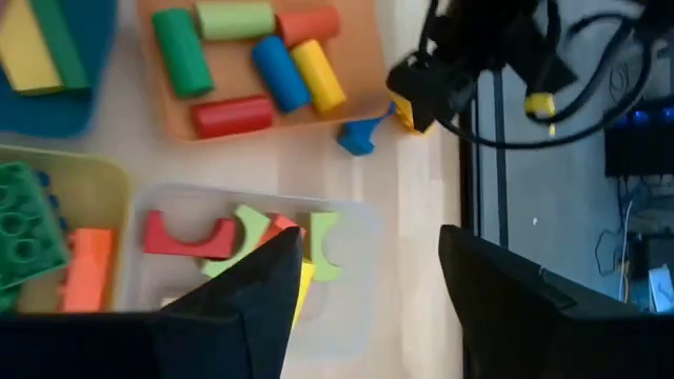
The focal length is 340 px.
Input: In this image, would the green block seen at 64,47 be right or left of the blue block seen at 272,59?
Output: left
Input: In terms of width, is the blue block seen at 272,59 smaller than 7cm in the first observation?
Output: yes
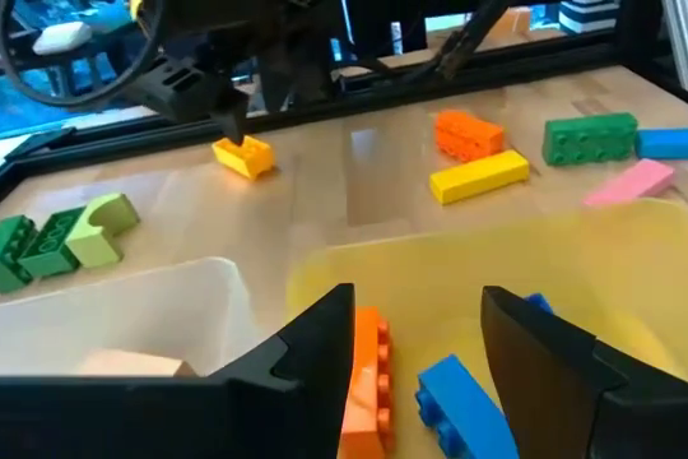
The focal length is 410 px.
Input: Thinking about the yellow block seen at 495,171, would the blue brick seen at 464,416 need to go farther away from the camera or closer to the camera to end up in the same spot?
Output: farther
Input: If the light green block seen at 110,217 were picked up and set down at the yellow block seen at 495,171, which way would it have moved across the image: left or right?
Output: right
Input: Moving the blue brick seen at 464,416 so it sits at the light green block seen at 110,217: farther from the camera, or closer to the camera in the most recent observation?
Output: farther
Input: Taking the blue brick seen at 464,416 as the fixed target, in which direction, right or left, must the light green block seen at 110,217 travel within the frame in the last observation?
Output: right
